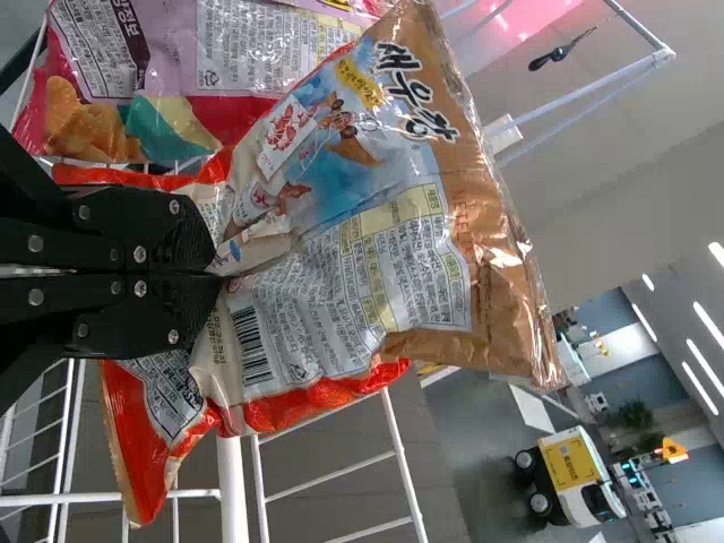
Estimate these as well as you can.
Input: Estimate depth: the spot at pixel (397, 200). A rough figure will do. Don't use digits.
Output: Sixteen centimetres
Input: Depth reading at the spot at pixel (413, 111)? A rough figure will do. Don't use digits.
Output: Seventeen centimetres
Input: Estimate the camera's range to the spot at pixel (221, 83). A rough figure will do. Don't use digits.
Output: Twenty-three centimetres
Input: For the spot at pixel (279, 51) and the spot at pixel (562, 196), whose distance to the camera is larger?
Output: The spot at pixel (562, 196)
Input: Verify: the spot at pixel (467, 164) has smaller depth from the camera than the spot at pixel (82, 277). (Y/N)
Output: N
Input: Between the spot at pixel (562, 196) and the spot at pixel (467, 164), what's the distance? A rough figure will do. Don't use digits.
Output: One hundred twenty-three centimetres
